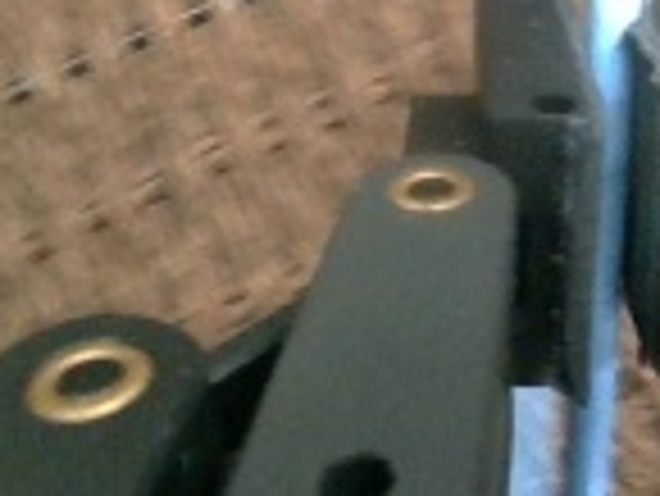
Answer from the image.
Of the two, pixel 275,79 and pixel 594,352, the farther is pixel 275,79.
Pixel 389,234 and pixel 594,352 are 29mm apart.
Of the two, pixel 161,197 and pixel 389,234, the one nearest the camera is pixel 389,234.
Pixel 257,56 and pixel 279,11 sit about 10mm from each other.
